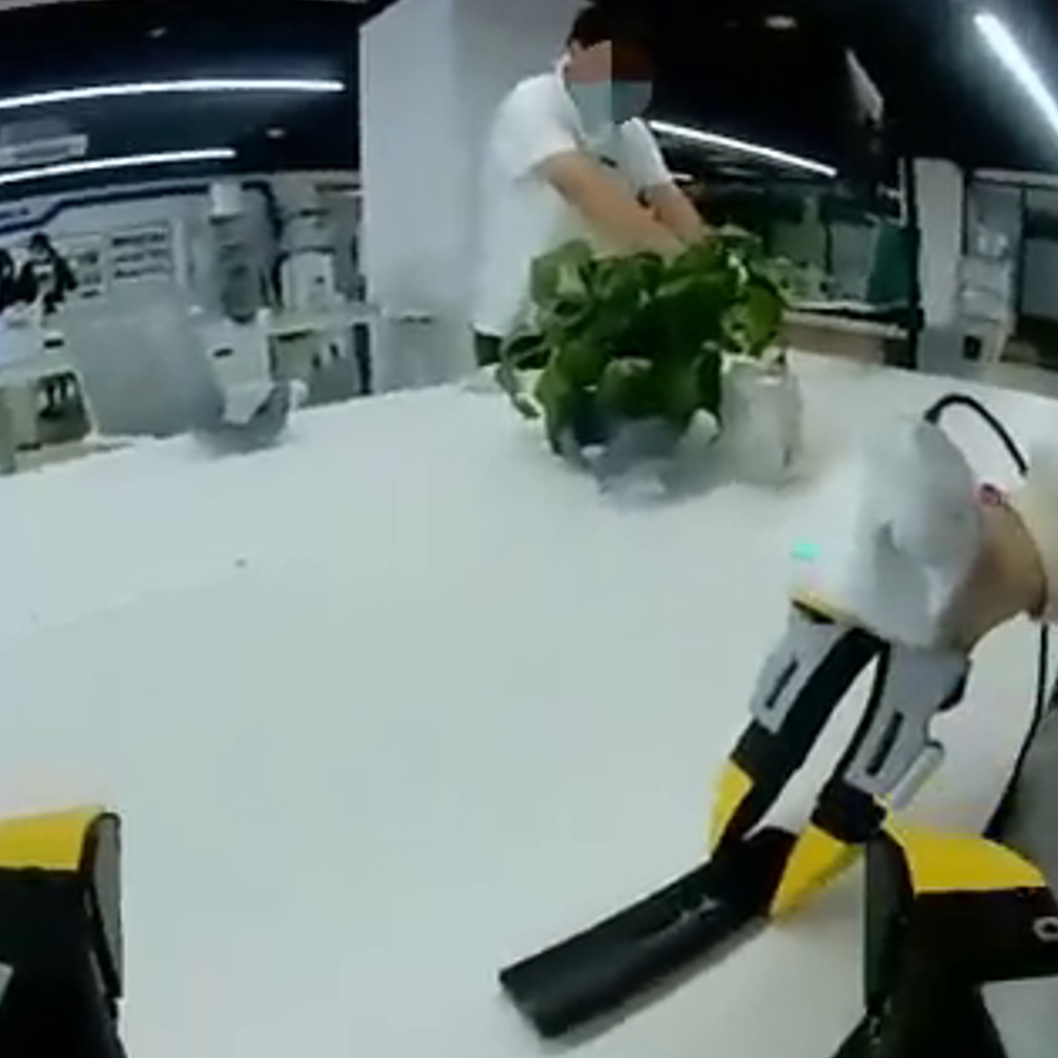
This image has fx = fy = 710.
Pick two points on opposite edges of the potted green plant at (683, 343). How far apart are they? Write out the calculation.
Real size: about 36.9 cm
Edges: (500, 356), (782, 336)
Size in the image = sqrt((782 - 500)^2 + (356 - 336)^2) = 283 px
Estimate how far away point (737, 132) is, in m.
3.946
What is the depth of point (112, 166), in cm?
420.6
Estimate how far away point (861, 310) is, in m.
1.704
